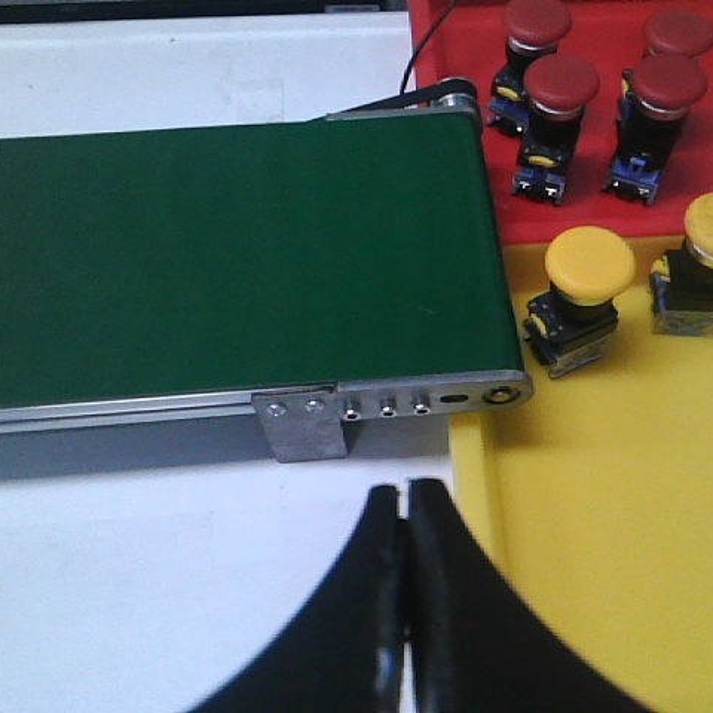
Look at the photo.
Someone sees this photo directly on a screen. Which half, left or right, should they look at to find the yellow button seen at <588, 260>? right
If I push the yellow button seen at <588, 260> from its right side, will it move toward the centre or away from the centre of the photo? toward the centre
